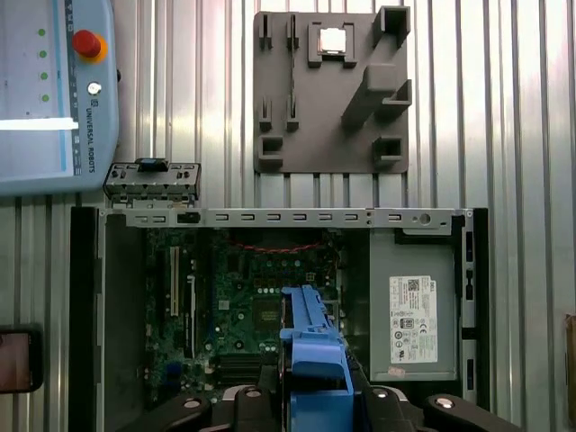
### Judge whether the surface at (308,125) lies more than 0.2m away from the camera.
Yes.

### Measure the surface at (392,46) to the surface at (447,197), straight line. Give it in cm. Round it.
Approximately 22cm.

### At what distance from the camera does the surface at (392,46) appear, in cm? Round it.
Somewhere near 48cm.

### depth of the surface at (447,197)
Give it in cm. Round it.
Close to 48cm.

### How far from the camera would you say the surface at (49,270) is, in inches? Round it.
The depth is 18in.

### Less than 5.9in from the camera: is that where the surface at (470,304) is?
No.

